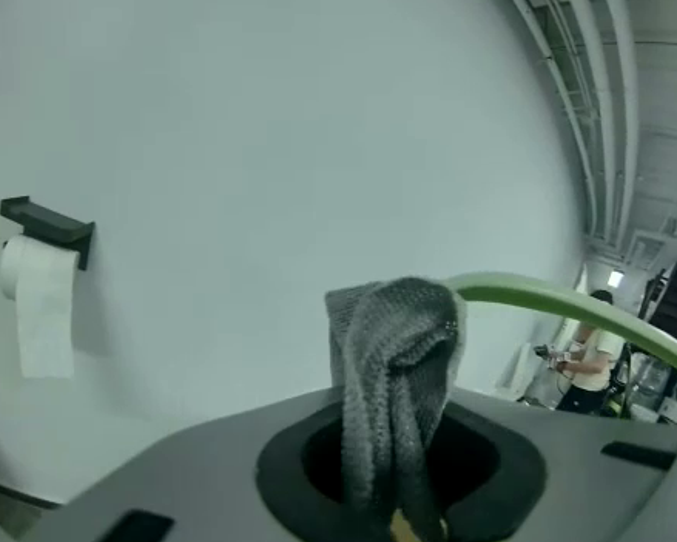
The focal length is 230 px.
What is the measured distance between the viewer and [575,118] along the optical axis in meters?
0.794

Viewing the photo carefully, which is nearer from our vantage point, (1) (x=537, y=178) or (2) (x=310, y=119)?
(2) (x=310, y=119)

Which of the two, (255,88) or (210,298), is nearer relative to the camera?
(255,88)

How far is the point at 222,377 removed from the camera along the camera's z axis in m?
0.541

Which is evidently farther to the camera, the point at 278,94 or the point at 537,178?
the point at 537,178

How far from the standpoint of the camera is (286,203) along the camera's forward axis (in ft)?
1.611

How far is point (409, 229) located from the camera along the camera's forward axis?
65.8cm

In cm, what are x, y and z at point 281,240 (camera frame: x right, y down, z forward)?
(-12.5, -6.7, 51.2)

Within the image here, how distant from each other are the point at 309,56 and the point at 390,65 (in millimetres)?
219

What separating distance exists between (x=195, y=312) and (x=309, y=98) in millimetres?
507

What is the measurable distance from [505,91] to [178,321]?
133.8 centimetres

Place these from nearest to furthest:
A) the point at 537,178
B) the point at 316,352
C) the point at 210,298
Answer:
the point at 210,298 → the point at 316,352 → the point at 537,178

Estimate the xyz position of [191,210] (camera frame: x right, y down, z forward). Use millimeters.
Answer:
(-282, -111, 418)

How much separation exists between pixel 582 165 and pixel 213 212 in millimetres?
2597

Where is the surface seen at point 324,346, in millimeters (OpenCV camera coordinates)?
(-43, 213, 651)

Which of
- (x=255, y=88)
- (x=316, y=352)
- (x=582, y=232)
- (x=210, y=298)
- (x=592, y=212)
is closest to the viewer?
(x=255, y=88)

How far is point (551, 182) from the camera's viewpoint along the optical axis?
1051 mm

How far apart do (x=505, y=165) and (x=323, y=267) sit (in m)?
0.894

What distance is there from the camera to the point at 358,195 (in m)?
0.555

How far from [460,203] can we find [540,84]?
100.8 cm

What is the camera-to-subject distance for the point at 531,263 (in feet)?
3.976

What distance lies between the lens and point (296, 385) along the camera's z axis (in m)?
0.648

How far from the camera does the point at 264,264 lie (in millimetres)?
512
